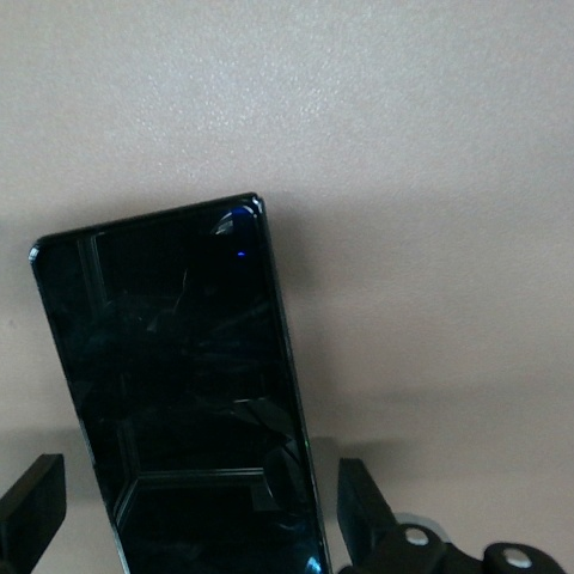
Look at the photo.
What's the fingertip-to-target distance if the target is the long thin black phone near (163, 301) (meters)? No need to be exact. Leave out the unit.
0.07
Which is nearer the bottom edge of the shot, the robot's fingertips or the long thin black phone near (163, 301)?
the robot's fingertips
